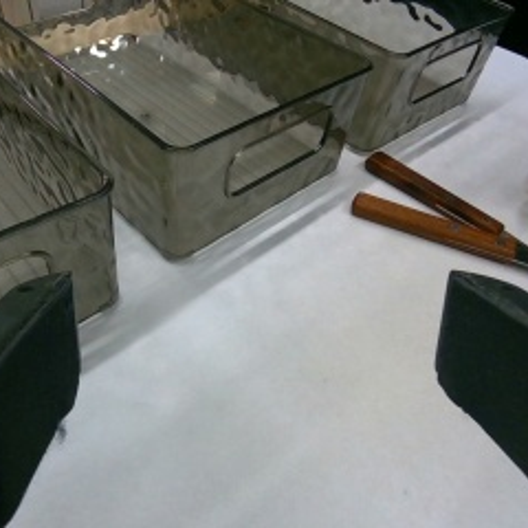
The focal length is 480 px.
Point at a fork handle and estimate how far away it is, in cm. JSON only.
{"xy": [480, 243], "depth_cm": 28.4}
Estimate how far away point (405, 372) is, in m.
0.233
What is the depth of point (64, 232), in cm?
18.8
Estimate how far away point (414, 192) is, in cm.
32.0
